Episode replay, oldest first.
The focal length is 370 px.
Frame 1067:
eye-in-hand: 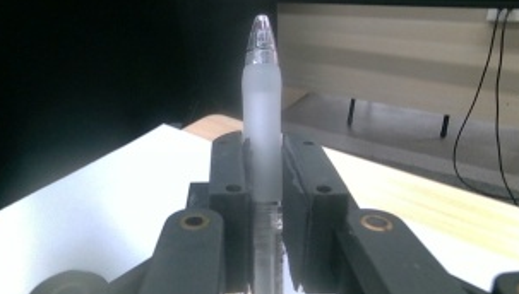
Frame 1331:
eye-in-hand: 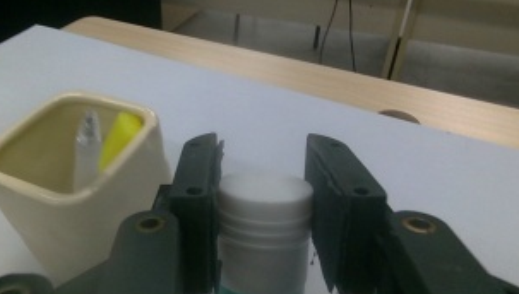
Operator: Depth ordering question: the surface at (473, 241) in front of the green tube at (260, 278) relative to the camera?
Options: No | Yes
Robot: No
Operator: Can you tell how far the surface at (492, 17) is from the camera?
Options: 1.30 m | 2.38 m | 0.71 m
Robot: 1.30 m
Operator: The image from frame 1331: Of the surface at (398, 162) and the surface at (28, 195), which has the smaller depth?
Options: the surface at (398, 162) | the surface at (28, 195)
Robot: the surface at (28, 195)
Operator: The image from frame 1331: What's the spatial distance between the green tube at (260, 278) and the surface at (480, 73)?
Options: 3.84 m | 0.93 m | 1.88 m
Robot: 1.88 m
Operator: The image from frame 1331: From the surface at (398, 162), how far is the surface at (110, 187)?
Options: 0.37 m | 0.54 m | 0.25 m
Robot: 0.25 m
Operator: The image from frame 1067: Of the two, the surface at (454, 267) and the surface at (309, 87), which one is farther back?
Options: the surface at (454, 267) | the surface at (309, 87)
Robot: the surface at (309, 87)
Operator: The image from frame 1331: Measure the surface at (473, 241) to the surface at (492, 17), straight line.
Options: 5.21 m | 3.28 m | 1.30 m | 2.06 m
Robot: 1.30 m
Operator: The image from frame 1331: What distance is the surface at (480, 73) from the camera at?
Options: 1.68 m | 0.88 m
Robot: 1.68 m
